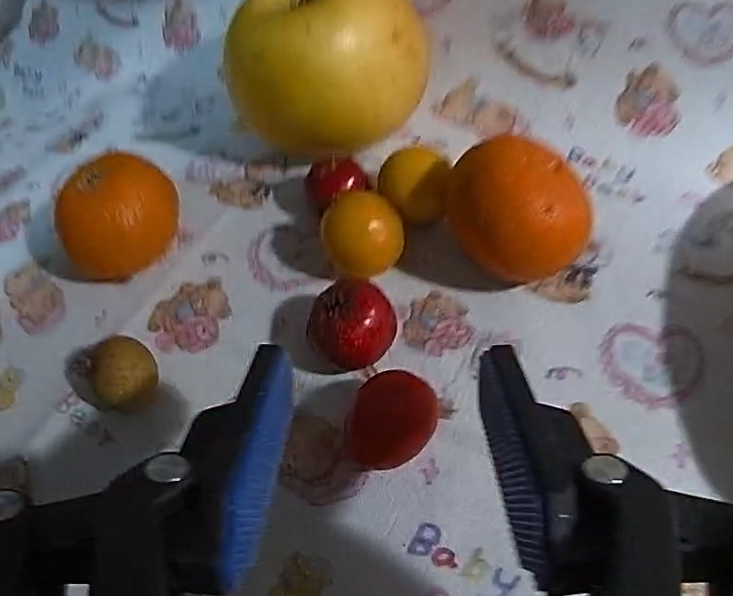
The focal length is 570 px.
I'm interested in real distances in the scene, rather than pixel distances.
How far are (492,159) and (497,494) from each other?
0.322 ft

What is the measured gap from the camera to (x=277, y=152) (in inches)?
9.85

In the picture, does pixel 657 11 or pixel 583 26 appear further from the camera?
pixel 583 26

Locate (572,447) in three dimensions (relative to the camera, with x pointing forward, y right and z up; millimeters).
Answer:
(85, 32, -25)

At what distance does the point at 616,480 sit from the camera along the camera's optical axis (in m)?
0.075

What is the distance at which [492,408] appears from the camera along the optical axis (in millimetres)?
107

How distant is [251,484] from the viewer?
8.6 cm

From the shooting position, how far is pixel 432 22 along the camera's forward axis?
0.243 metres

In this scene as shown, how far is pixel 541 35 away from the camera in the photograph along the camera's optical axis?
226 millimetres

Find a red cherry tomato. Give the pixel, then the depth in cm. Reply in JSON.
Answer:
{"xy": [392, 418], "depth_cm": 14.5}

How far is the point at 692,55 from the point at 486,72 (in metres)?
0.097

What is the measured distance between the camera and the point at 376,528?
5.66 inches

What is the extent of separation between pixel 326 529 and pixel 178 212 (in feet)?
0.432

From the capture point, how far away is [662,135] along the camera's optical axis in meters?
0.219

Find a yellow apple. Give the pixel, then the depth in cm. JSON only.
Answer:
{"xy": [327, 56], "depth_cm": 18.8}

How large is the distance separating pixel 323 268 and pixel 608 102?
147 millimetres

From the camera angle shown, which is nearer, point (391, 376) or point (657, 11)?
point (391, 376)

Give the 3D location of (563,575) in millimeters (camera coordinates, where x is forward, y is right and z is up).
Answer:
(69, 26, -39)

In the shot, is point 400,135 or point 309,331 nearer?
point 309,331

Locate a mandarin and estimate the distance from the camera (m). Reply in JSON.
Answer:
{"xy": [520, 206], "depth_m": 0.161}
